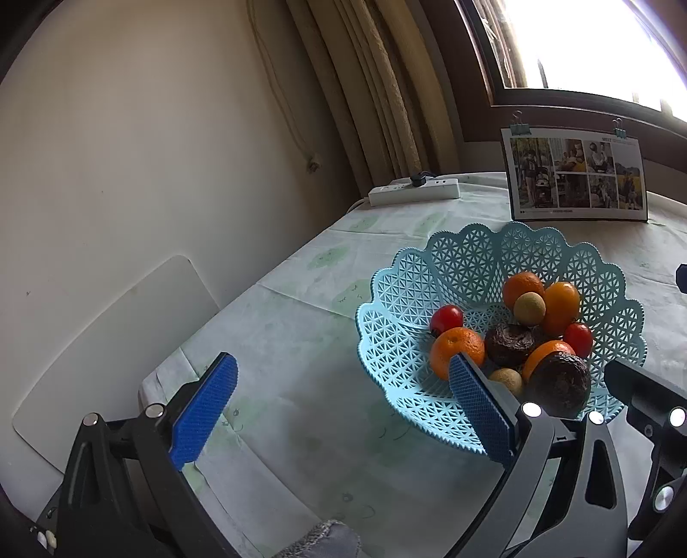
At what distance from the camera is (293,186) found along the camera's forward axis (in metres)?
0.748

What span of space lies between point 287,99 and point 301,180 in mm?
273

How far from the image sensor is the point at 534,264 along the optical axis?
0.201 meters

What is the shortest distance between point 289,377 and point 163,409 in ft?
0.546

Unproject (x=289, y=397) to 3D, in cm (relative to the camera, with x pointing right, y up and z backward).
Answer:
(-4.3, -9.7, -20.5)

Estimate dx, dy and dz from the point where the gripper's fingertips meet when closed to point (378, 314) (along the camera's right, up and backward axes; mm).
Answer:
(28, 10, -66)

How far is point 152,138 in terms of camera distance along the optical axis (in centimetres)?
43.3

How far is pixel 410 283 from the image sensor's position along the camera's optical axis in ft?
0.748

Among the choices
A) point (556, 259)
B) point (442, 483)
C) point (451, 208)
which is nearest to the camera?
point (442, 483)

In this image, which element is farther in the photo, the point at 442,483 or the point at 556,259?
the point at 556,259

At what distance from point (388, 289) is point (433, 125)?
0.677 metres

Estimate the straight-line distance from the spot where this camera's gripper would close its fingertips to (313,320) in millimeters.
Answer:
155

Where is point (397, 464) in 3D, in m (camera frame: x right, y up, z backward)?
(0.035, -0.115, -0.135)

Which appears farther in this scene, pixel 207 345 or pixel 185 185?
pixel 185 185

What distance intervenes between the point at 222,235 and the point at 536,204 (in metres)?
0.673

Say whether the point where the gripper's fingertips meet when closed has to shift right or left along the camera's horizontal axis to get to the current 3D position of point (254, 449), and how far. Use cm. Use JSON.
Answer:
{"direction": "left", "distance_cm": 6.7}

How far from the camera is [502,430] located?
6.1cm

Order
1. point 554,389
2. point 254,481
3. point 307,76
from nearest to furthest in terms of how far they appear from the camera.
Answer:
point 554,389 < point 254,481 < point 307,76

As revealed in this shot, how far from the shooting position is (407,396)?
14.3 centimetres

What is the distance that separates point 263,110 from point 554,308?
2.615 feet

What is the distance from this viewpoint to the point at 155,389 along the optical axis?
25.1 centimetres

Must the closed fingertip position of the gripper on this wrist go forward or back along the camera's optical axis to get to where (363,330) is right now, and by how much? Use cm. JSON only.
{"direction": "forward", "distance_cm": 4.3}

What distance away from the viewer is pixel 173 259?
0.532 metres

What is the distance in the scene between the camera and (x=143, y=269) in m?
0.487

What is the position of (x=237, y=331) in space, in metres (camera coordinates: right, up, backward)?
(-0.128, -0.062, -0.306)

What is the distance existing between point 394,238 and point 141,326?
58.0cm

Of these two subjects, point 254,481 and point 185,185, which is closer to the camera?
point 254,481
